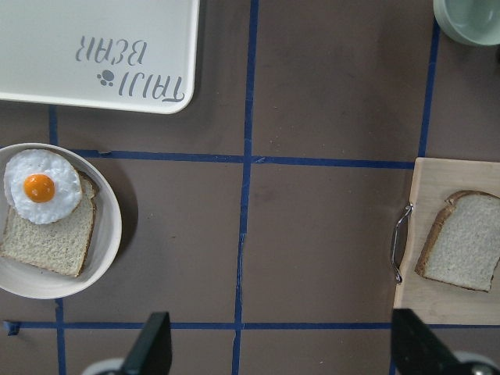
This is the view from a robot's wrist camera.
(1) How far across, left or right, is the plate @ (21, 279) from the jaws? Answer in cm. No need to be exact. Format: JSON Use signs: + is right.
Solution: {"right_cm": -31}
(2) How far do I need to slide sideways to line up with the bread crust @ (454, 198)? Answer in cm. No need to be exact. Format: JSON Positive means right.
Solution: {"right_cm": 26}
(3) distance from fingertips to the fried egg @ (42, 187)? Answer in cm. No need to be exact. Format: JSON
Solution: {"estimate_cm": 38}
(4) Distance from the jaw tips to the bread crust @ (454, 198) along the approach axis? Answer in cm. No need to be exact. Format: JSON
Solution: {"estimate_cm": 32}
